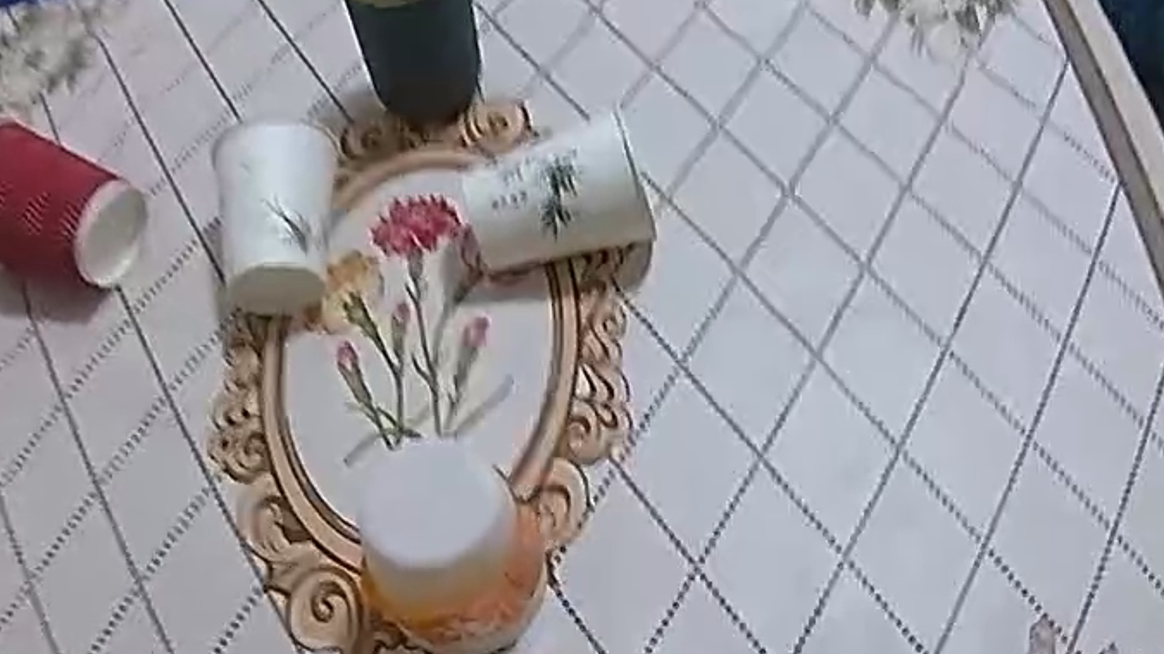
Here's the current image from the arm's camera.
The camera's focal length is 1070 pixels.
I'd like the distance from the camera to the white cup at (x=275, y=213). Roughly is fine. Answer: Looks like 523 millimeters.
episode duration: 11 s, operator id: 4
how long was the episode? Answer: 11 s
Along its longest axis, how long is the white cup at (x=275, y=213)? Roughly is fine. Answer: Approximately 105 millimeters.
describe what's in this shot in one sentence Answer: Several cups, some upside down and some on their side, sit on a patterned tablecloth with a printed oval frame and flowers.
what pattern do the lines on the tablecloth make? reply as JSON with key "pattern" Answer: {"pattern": "diamond grid"}
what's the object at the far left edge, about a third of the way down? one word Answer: cup
